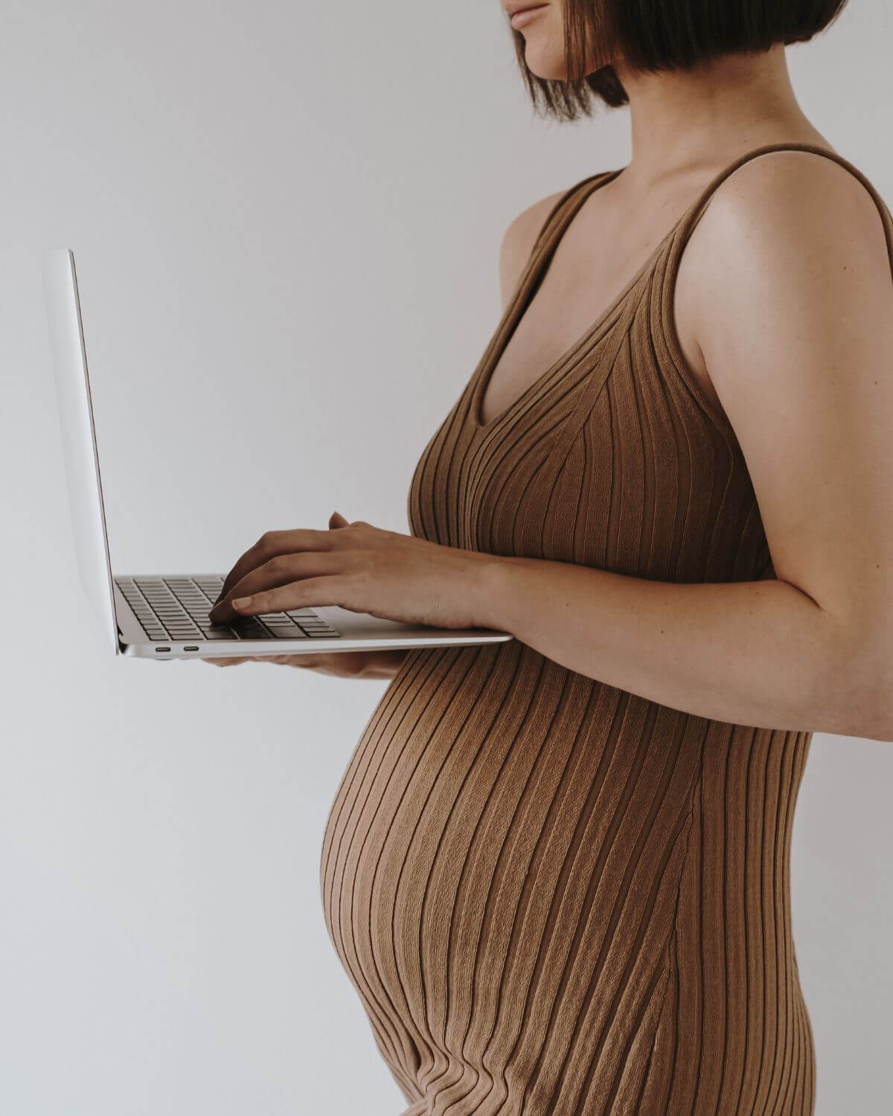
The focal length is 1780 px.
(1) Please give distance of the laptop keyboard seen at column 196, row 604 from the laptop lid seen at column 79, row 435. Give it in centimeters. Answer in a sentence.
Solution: The segment joining the laptop keyboard seen at column 196, row 604 and the laptop lid seen at column 79, row 435 has a length of 11.4 centimeters.
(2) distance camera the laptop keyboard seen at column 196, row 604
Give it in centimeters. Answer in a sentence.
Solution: From the lens, the laptop keyboard seen at column 196, row 604 is about 97.3 centimeters away.
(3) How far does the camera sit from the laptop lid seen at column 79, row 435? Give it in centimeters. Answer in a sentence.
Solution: In camera coordinates, the laptop lid seen at column 79, row 435 has a depth of 92.7 centimeters.
